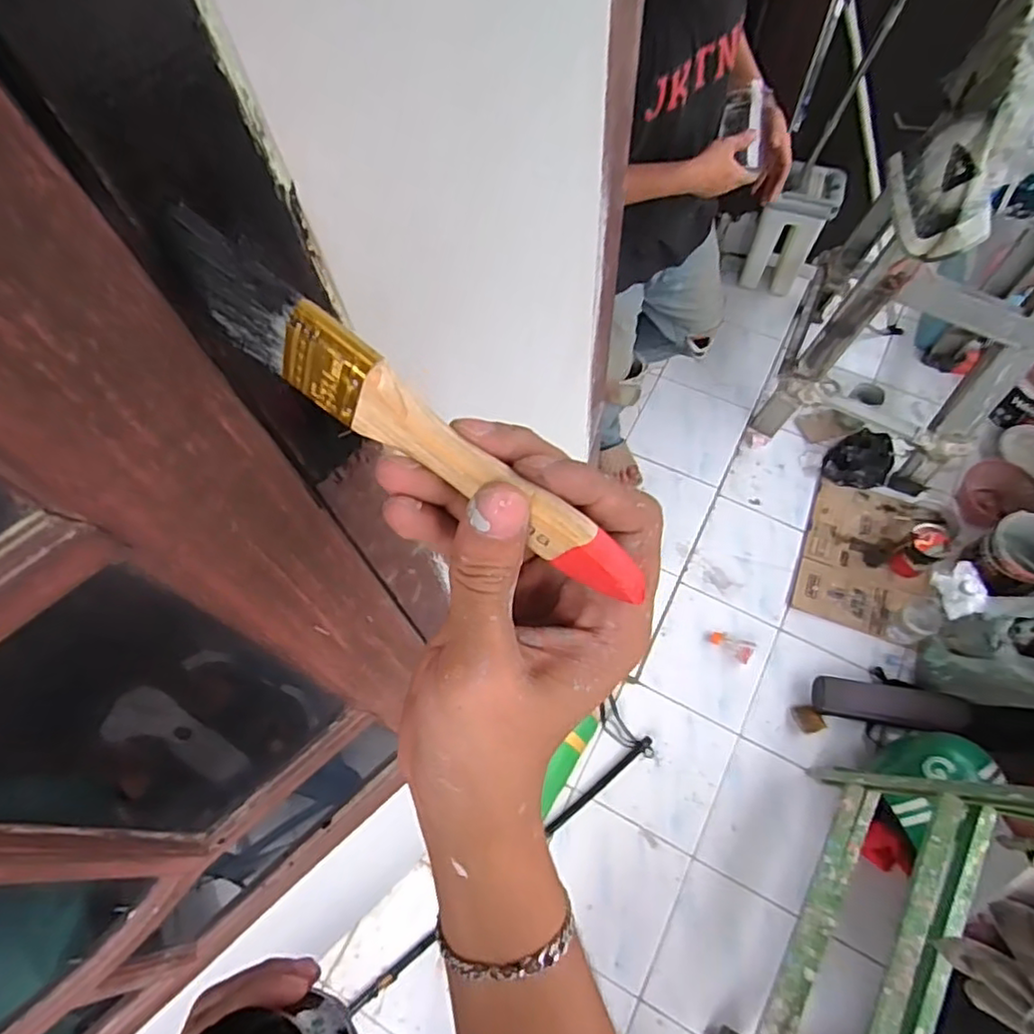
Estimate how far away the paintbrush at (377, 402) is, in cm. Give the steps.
Edges: (166, 227), (641, 603)
Real span across the line of sight ≈ 18.2 cm
Span in pixels = √((641 − 166)² + (603 − 227)²) = 606 px
Focal length ≈ 640 px
Depth = focal length × real span ÷ span in pixels = 640 × 18.2 ÷ 606 = 19.2 cm
